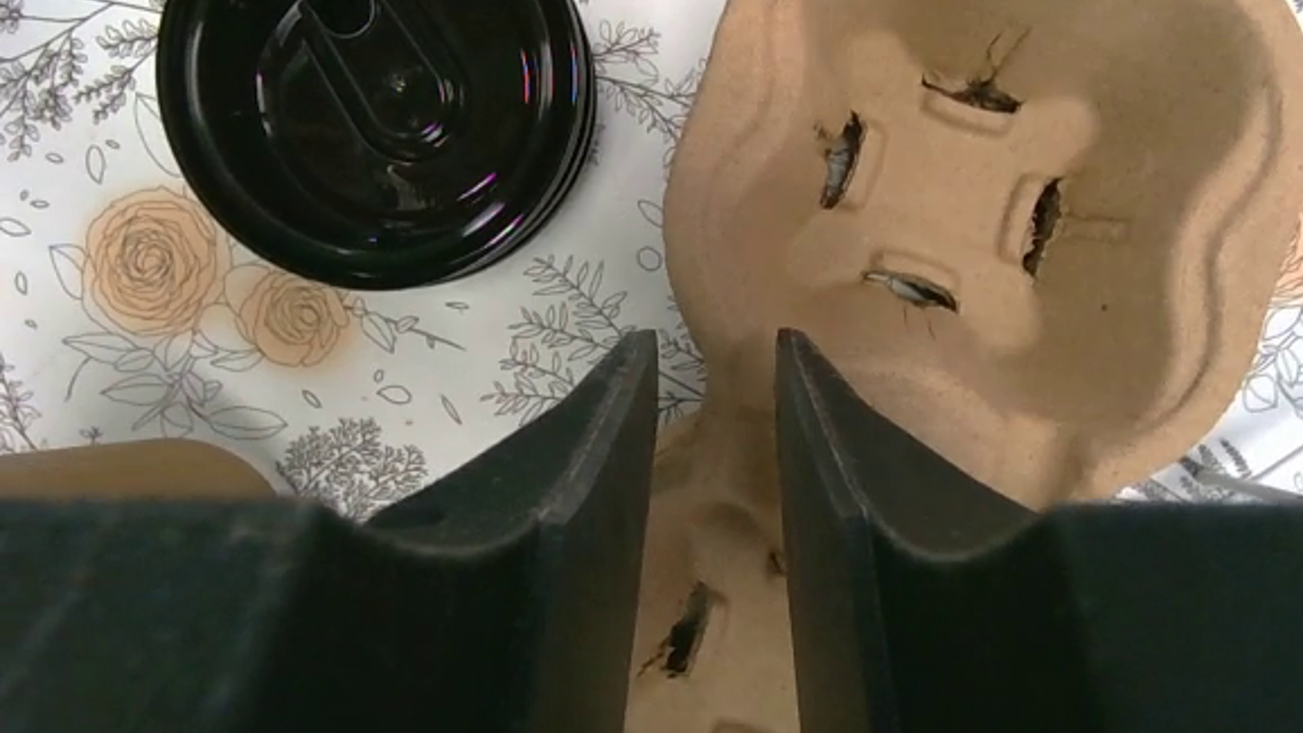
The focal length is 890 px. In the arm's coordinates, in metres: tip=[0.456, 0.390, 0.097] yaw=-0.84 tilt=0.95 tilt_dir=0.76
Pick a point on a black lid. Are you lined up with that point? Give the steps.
Black lid: pixel (377, 82)
Where the gripper would land if lowered straight down: (715, 350)
Offset right in the picture ≈ -0.078 m
Offset up in the picture ≈ 0.058 m
Picture right, in the arm's axes = (cos(yaw), sin(yaw)) = (cos(-0.84), sin(-0.84)) = (0.667, -0.745)
Picture up, in the arm's axes = (-sin(yaw), cos(yaw)) = (0.745, 0.667)
Move = offset right × picture right + offset up × picture up = -0.078 × (0.667, -0.745) + 0.058 × (0.745, 0.667) = (-0.009, 0.097) m
New position = tip + move = (0.456, 0.390) + (-0.009, 0.097) = (0.447, 0.487) m
Distance to move = √((-0.009)² + 0.097²) = 0.097 m
Lined up (within 0.02 m)? 0.097 ≥ 0.02, so no
